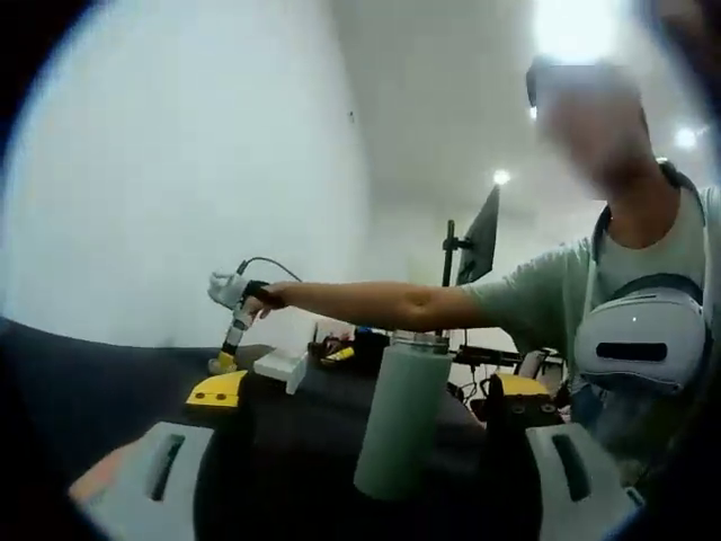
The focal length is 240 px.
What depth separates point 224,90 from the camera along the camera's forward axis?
0.410 m

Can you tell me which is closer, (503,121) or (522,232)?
(503,121)

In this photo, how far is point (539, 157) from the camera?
155.3 cm

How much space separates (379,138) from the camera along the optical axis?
6.251 ft

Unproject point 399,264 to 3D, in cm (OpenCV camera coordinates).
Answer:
(38.4, -7.4, 265.6)

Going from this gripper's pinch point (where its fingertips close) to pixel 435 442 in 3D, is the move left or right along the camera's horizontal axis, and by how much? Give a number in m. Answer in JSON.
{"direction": "right", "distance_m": 0.104}

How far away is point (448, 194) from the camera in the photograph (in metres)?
2.525

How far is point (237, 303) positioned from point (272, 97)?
2.370ft

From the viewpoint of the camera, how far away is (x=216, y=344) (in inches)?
23.25

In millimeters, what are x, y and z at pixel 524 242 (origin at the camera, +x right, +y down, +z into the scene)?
(1973, -347, 2456)

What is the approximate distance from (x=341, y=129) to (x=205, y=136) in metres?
1.176

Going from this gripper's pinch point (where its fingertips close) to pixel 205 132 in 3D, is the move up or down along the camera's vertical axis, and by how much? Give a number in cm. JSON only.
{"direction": "up", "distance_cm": 39.1}

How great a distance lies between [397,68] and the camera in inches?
46.46

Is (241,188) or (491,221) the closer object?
(241,188)

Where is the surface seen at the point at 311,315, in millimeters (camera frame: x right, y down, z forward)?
(-325, 267, 1402)

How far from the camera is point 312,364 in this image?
0.707 metres

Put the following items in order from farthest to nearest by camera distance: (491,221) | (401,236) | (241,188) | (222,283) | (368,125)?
(401,236) → (368,125) → (491,221) → (241,188) → (222,283)

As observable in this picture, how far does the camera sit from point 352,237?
206.5cm

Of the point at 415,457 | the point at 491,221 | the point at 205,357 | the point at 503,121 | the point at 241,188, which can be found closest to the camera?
the point at 415,457

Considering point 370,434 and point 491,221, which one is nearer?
point 370,434

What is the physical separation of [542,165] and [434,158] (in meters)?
1.102

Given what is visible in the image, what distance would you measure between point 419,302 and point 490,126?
187.7 centimetres

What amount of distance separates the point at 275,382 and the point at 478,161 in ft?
7.582

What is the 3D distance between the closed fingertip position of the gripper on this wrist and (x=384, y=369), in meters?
0.063

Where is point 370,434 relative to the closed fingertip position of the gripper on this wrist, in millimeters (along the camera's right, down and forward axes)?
(7, 86, 41)

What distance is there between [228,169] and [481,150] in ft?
6.665

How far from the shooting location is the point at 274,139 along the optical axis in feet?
2.381
